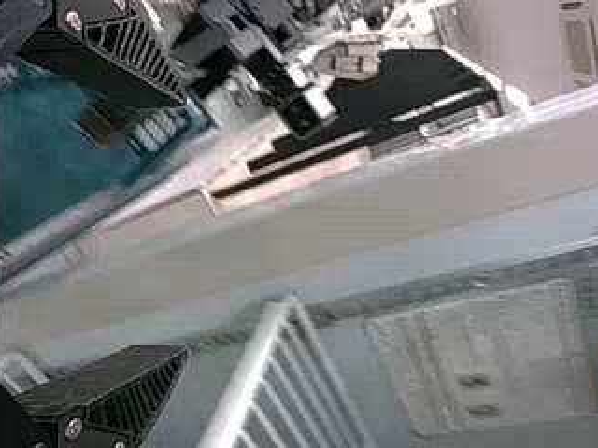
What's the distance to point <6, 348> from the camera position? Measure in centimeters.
39.9 centimeters.
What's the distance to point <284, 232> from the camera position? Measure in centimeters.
28.0 centimeters.
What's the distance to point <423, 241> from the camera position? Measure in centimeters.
25.9 centimeters.
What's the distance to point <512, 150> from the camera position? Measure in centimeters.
22.1 centimeters.
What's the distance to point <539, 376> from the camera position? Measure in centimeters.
28.6 centimeters.
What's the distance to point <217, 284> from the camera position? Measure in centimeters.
31.3 centimeters.
